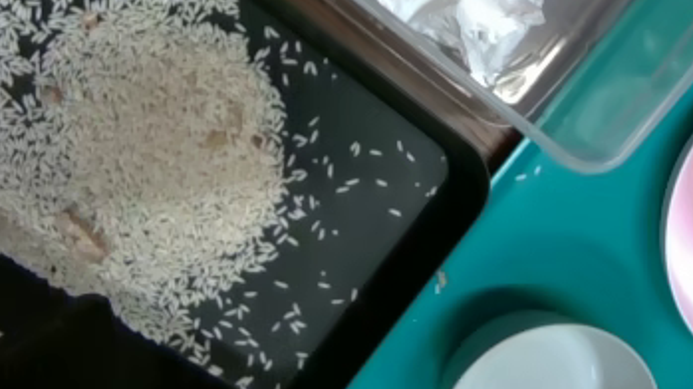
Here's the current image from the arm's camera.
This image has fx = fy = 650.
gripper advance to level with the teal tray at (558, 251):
21.8 cm
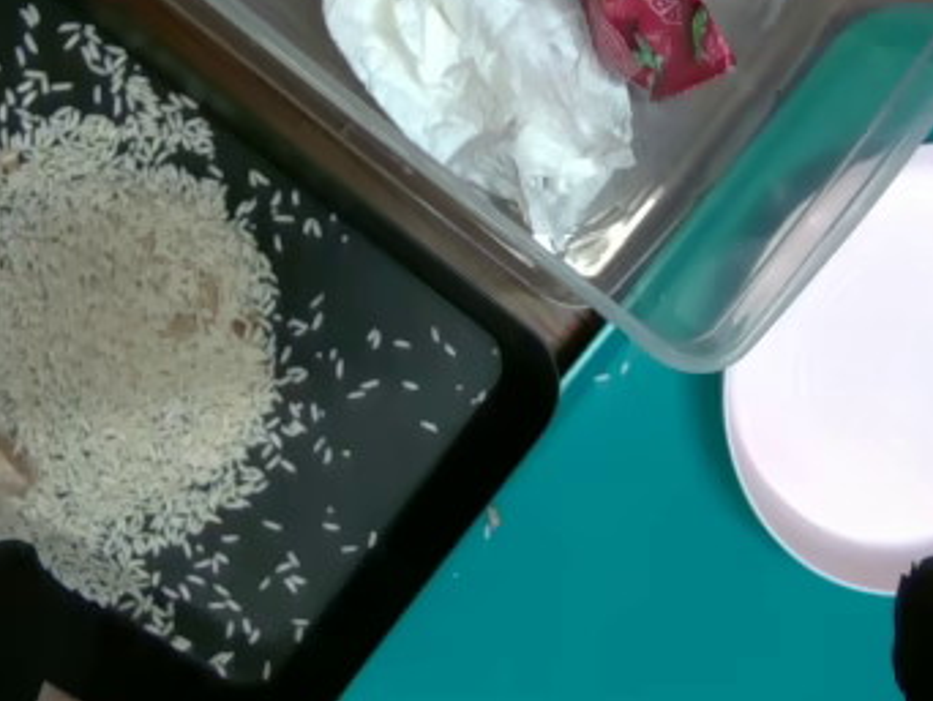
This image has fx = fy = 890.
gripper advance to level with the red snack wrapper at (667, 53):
22.0 cm
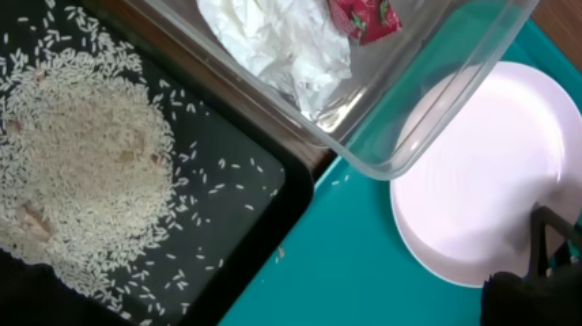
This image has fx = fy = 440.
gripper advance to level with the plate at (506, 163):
25.8 cm
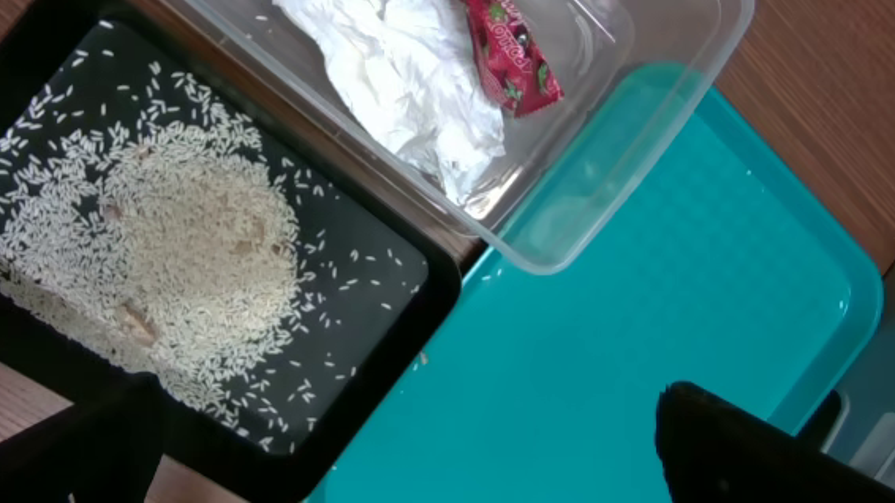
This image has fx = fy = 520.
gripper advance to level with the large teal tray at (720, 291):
25.8 cm
